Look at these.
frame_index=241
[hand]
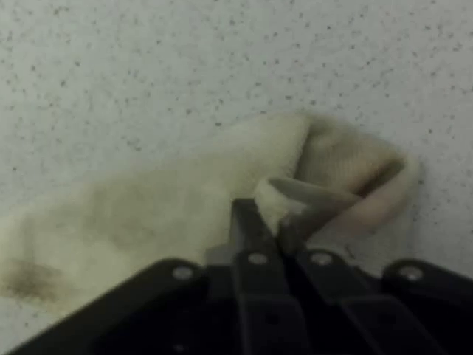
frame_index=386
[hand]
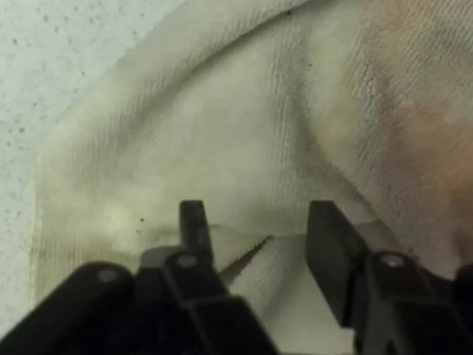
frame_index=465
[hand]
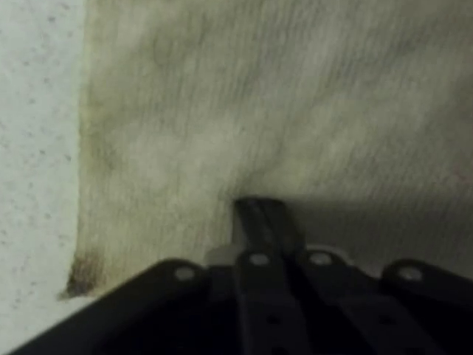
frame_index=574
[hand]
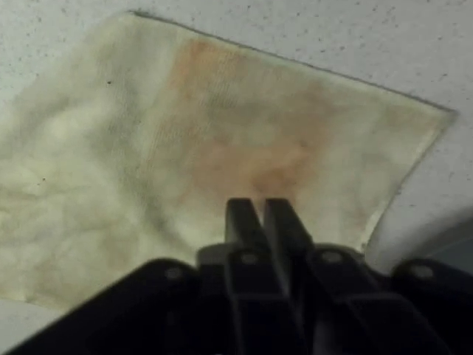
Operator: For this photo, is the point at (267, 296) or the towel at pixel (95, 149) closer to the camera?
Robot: the point at (267, 296)
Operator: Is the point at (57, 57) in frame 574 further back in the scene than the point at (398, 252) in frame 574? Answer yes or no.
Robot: no
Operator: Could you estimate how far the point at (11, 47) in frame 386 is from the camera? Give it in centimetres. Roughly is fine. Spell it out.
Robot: twenty-one centimetres
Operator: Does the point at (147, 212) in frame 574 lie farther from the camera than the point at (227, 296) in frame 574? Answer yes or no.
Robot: yes
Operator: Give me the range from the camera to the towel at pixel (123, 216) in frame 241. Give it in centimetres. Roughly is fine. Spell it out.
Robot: twenty-two centimetres
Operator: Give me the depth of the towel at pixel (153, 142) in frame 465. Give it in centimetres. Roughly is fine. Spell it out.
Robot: seventeen centimetres
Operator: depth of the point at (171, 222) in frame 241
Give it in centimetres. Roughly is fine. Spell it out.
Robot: twenty-two centimetres
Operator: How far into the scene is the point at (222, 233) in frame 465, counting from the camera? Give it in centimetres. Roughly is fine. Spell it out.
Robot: eighteen centimetres
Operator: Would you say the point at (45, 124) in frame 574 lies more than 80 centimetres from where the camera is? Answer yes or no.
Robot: no
